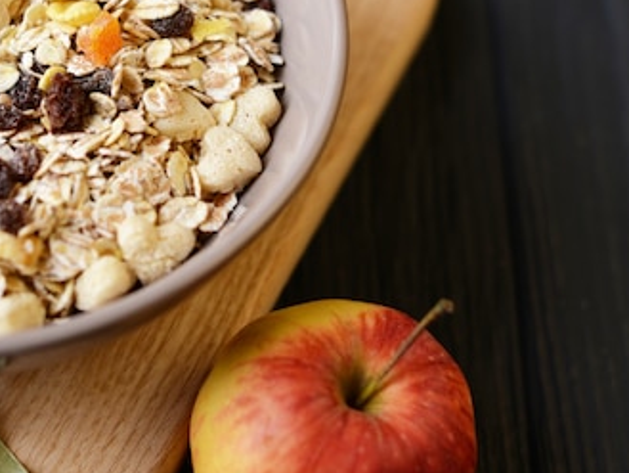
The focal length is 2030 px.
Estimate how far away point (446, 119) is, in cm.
61.7
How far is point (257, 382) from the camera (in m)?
0.48
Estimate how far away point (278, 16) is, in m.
0.54
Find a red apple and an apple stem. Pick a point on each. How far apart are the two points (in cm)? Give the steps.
Red apple: at (335, 437), depth ≈ 46.9 cm
Apple stem: at (406, 345), depth ≈ 47.7 cm
Difference across the image ≈ 2.7 cm
Depth difference = 47.7 - 46.9 = 0.8 cm
Total distance = √(difference across the image² + depth difference²) = √(2.7² + 0.8²) = 2.8 cm
